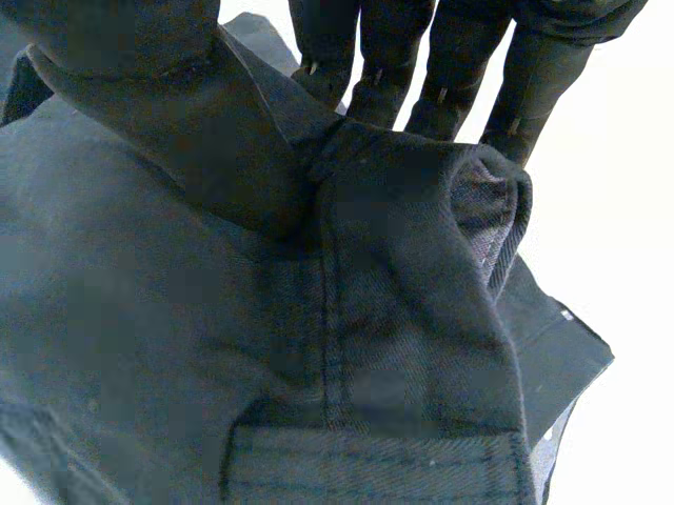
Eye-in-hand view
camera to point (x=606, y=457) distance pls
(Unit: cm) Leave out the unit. 35.7
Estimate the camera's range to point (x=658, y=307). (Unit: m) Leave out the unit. 0.520
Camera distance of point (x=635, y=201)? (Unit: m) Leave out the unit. 0.527
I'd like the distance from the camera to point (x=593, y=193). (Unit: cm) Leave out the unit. 55.1
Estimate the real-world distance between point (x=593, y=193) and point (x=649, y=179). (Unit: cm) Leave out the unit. 6.1
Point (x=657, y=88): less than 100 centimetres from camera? yes
